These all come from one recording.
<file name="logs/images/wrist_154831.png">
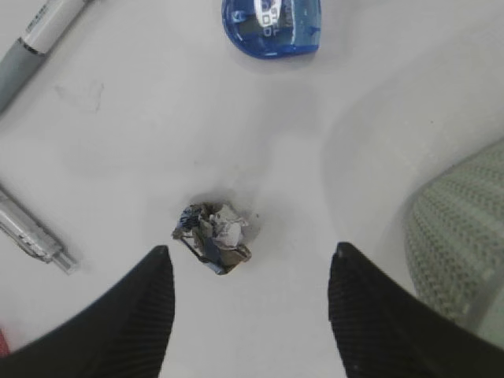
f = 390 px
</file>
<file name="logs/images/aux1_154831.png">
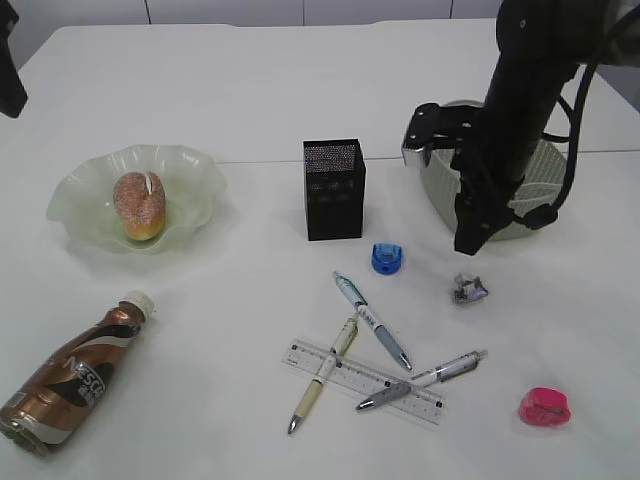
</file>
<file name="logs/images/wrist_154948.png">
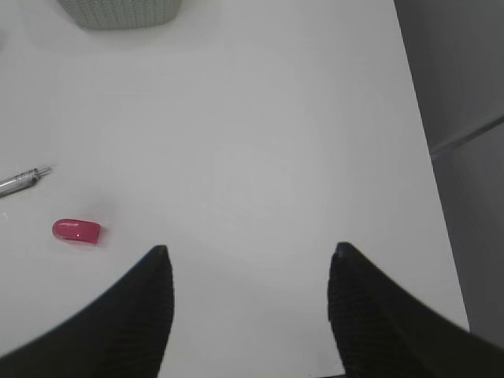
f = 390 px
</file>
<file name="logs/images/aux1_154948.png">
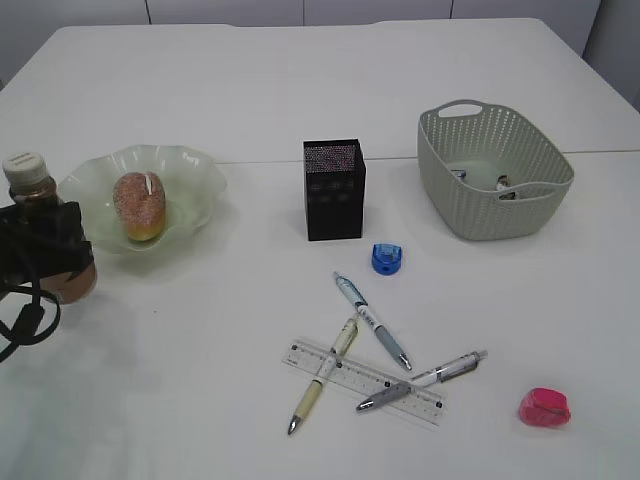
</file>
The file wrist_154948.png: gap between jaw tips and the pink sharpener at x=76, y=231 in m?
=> around 0.282 metres
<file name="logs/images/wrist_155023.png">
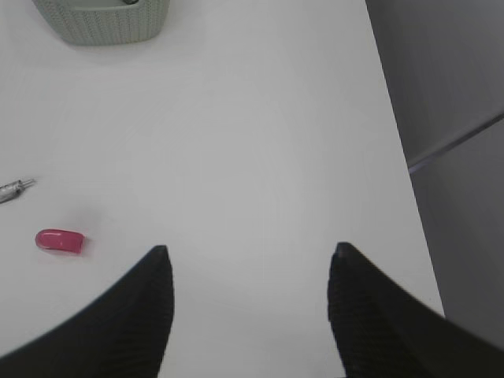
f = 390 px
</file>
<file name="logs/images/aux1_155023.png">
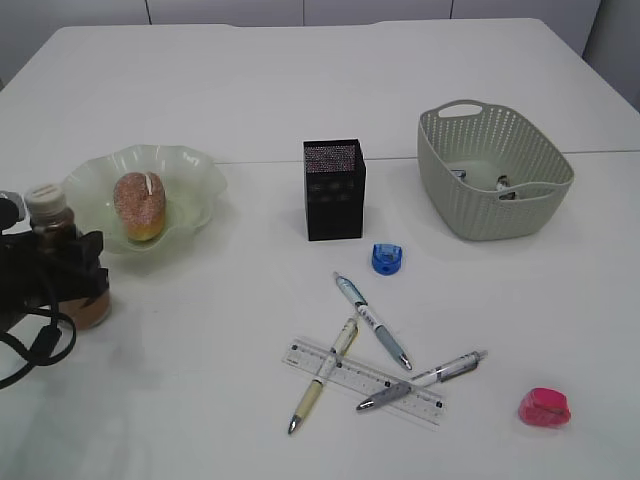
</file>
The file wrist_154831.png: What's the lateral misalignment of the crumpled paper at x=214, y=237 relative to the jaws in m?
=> 0.016 metres left
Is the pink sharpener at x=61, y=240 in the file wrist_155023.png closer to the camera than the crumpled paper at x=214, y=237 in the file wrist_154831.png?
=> no
